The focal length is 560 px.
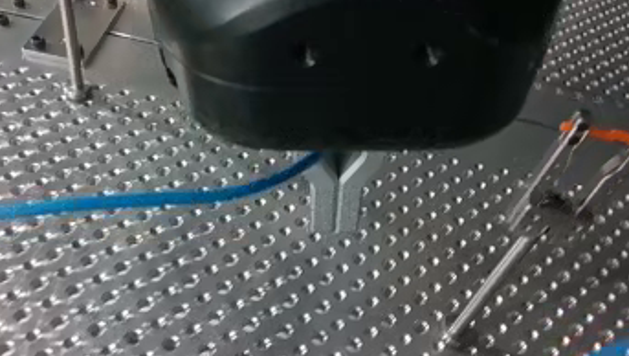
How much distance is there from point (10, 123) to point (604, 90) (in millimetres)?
521

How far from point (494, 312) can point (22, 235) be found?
290 millimetres

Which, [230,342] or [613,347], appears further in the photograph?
[613,347]

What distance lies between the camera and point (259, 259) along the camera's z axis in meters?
0.344

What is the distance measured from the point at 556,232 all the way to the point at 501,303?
0.399 feet

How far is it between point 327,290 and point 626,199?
0.887 feet

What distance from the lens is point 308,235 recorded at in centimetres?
36.4

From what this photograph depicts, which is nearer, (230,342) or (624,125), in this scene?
(230,342)

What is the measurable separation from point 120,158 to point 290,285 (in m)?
0.149

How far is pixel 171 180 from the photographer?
0.375m

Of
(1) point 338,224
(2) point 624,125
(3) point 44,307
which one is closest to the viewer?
(1) point 338,224

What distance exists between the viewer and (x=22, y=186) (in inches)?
13.74

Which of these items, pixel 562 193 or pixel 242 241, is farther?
pixel 562 193

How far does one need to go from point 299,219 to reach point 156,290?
0.106m

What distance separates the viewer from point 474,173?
0.437 metres

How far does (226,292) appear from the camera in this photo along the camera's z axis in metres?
0.324

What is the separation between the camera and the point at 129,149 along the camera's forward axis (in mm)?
387

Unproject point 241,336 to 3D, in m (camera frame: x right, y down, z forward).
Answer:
(-0.041, 0.088, 0.308)

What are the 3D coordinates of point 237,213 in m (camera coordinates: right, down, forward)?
(-0.051, 0.024, 0.366)

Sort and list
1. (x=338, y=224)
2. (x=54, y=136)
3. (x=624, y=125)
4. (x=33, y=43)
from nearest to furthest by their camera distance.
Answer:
(x=338, y=224), (x=54, y=136), (x=33, y=43), (x=624, y=125)

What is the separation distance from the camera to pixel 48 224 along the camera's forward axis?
0.331 m

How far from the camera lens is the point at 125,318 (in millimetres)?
302

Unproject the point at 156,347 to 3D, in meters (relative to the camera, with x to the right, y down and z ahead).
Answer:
(-0.084, 0.091, 0.294)
